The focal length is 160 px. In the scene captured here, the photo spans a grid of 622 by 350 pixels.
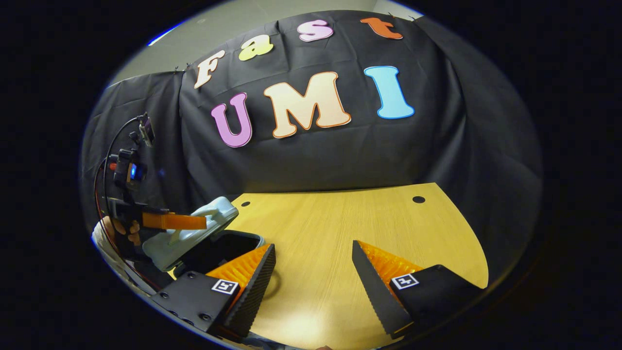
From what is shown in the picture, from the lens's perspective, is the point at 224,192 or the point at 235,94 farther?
the point at 224,192

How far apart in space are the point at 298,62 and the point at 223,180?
0.888 meters

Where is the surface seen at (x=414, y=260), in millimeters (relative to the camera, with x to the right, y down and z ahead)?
(275, 248, 293)

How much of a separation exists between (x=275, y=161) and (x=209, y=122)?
0.532 m

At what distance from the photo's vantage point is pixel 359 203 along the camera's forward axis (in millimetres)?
625

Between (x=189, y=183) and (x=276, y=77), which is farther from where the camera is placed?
(x=189, y=183)

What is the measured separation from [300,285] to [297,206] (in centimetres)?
42.4

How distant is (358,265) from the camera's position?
0.393 feet

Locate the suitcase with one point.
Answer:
(214, 243)

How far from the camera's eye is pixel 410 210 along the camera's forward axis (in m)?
0.493

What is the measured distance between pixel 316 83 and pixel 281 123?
27.9cm

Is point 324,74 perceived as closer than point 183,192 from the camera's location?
Yes

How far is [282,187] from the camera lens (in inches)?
32.54

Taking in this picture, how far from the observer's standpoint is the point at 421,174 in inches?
24.85

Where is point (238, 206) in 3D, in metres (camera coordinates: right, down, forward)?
(-0.408, 0.174, 0.783)

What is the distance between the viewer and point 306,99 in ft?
2.044

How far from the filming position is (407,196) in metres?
0.587

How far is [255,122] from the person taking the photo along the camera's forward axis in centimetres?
70.2
